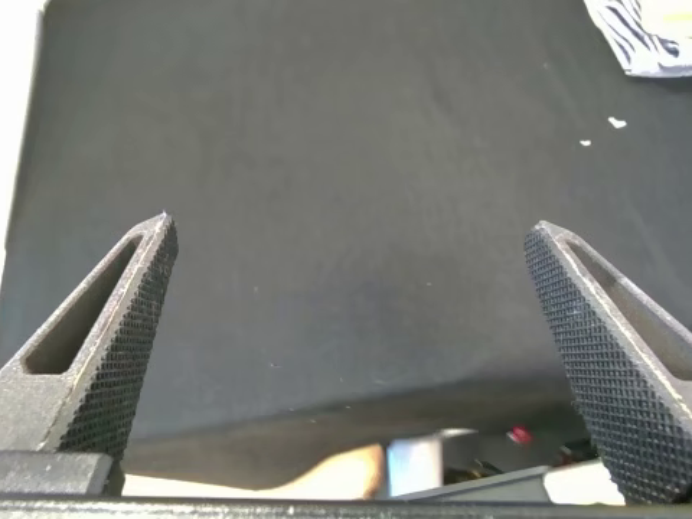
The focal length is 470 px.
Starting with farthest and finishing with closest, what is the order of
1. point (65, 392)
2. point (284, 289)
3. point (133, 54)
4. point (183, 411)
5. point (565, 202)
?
point (133, 54) > point (565, 202) > point (284, 289) > point (183, 411) > point (65, 392)

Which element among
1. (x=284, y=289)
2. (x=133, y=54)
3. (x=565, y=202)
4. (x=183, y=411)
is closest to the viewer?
(x=183, y=411)

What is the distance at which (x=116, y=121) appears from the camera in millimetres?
503

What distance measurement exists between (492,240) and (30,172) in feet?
1.559

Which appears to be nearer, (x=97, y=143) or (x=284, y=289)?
(x=284, y=289)

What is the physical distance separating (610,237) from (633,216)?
0.035 m

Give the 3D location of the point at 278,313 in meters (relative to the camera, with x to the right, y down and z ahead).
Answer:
(-0.058, 0.046, 0.397)

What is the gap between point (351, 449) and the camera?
1.290 ft

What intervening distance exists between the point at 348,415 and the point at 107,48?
1.746 ft

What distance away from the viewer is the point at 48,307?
1.289 ft

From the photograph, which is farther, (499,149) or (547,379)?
(499,149)

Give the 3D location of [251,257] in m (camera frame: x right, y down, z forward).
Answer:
(-0.087, -0.002, 0.423)

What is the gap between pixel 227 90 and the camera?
0.529 meters

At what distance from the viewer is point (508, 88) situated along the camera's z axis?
534mm

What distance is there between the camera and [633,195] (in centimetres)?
46.4

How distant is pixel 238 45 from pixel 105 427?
57.9 cm

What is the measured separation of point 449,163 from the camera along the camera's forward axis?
480mm

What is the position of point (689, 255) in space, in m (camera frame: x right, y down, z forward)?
(0.301, -0.003, 0.432)

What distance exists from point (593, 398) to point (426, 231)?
0.350m

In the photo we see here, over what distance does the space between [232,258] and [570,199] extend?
0.324 m

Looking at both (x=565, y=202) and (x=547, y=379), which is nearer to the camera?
(x=547, y=379)

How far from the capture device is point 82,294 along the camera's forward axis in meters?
0.084

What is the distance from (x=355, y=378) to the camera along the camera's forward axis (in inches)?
14.67
